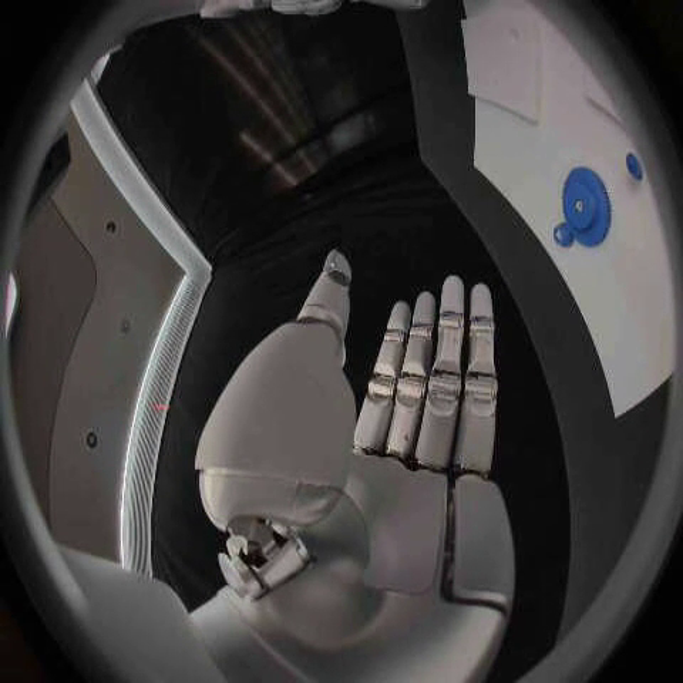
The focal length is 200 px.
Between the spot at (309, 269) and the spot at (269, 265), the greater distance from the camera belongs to the spot at (269, 265).
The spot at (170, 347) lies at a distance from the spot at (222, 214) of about 1.02 m.
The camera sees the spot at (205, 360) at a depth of 1.17 m.
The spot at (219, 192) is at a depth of 1.17 m.
